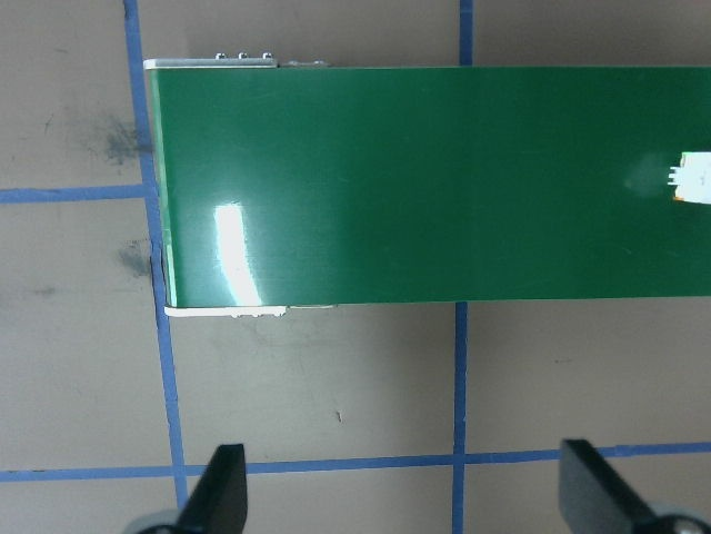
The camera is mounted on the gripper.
1. What's the camera depth reading for the surface at (362, 515)? Measure in cm.
45.7 centimeters
2. Distance between the surface at (347, 454) and the surface at (177, 312) please
Measure in cm.
20.0 centimeters
3. Give me the range from the camera to the surface at (177, 312). Measure in cm.
34.5 centimeters
4. Does the surface at (319, 415) appear deeper in the image than the surface at (683, 211)?
yes
5. how far between the surface at (20, 224) and the surface at (319, 415)
Measure in cm.
28.1 centimeters
6. How far into the scene is the surface at (32, 241), counting from the camera? Measure in cm.
39.9 centimeters
